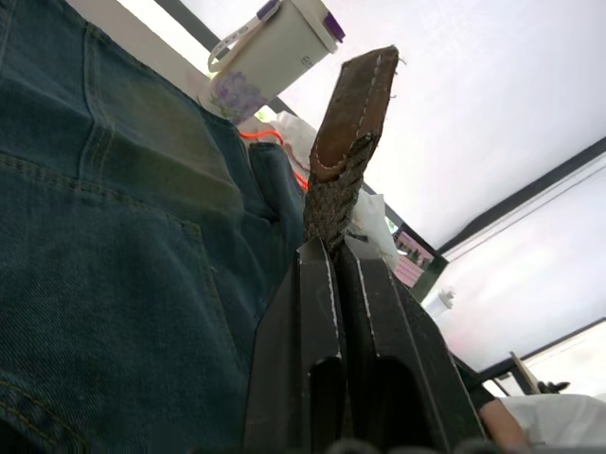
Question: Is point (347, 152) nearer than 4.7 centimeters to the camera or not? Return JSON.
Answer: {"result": false}

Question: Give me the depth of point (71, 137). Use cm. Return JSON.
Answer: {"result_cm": 23.1}

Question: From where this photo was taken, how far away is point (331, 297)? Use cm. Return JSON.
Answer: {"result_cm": 6.8}

